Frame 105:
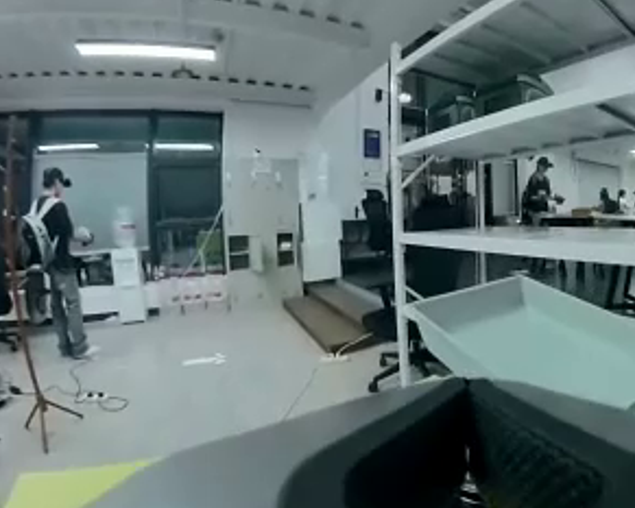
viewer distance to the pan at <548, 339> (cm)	27
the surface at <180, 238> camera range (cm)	452
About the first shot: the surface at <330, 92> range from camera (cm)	408
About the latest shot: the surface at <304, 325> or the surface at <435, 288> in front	surface at <435, 288>
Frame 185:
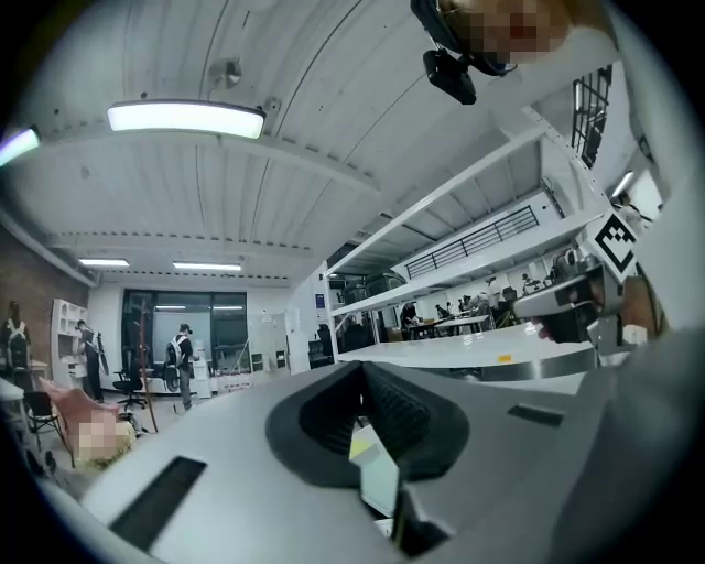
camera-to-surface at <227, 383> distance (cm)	286
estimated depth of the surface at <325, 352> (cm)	420
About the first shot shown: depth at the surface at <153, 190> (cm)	444
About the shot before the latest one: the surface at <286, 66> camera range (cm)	379
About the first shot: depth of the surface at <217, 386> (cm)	243
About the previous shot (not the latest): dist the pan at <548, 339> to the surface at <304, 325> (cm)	312
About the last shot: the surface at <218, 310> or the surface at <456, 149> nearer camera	surface at <456, 149>
